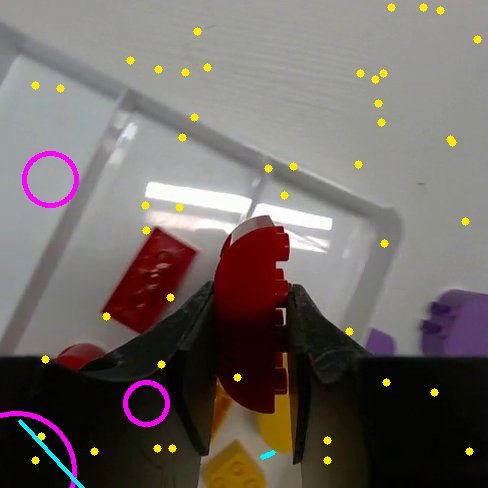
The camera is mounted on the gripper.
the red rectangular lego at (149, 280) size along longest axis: 6 centimetres.
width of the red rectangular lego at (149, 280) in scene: 3 centimetres.
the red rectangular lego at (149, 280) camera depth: 25 centimetres.
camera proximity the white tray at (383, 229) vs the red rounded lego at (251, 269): The red rounded lego.
